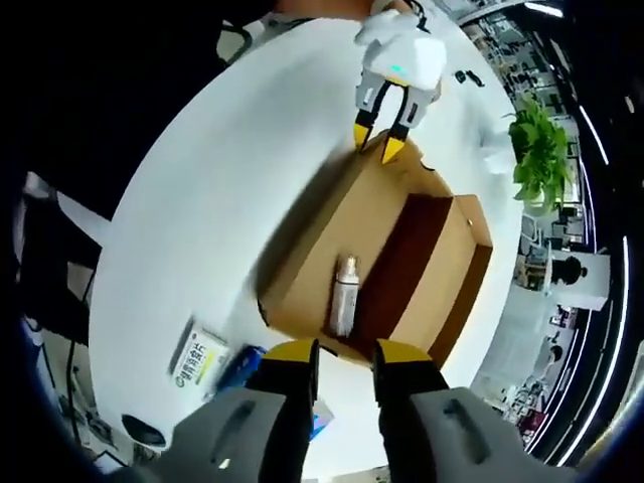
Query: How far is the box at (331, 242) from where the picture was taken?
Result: 31.5 cm from the camera.
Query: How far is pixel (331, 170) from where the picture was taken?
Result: 31.0 cm from the camera.
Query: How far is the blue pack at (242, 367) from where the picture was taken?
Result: 23.5 cm from the camera.
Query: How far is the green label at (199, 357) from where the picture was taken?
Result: 20.8 cm from the camera.
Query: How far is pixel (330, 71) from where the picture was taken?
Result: 29.7 cm from the camera.
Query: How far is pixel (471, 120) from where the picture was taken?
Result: 53.1 cm from the camera.
